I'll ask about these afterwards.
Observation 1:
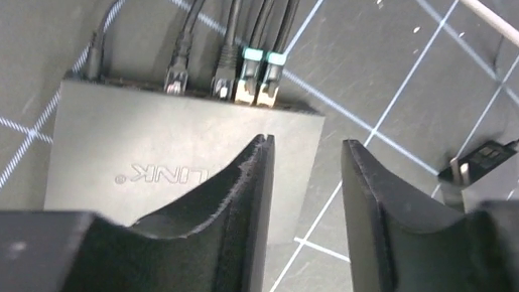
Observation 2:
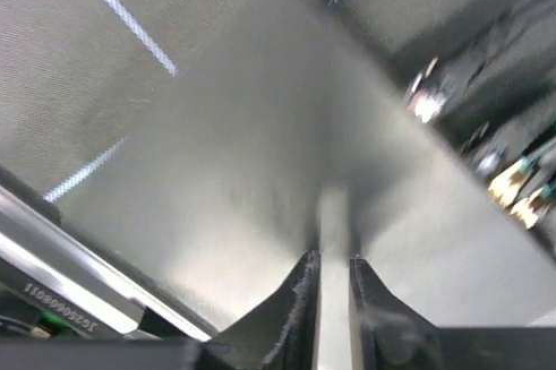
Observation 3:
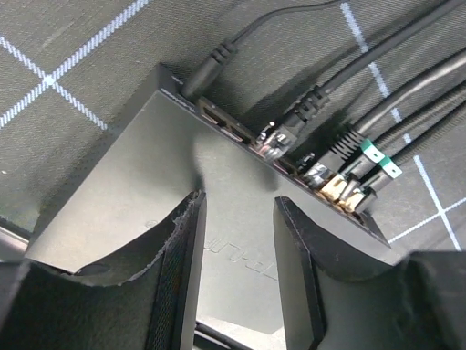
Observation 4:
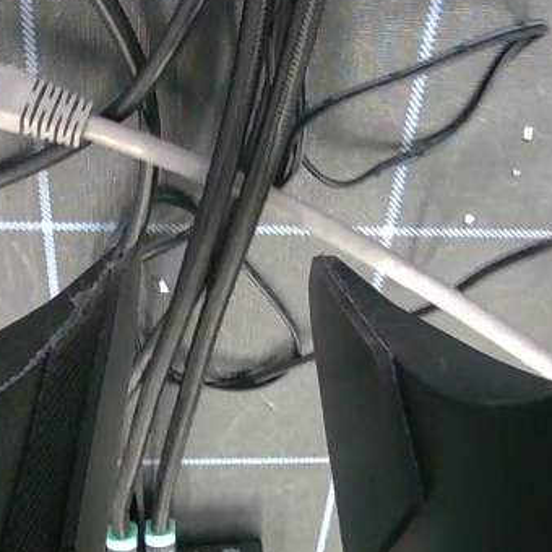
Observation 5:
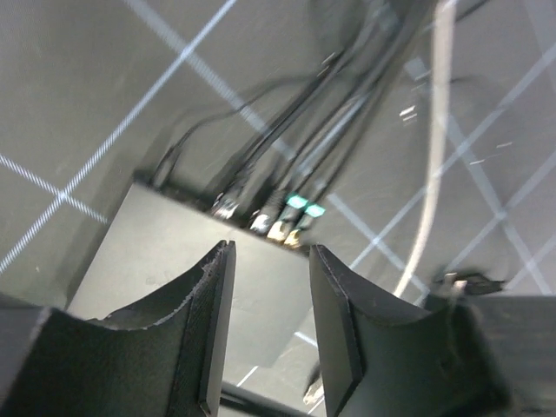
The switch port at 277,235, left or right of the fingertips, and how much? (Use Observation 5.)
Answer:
3 mm to the right
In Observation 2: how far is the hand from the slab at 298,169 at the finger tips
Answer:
About 36 mm
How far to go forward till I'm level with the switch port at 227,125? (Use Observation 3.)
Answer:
About 25 mm
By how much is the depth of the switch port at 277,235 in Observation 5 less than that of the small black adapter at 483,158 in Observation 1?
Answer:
145 mm
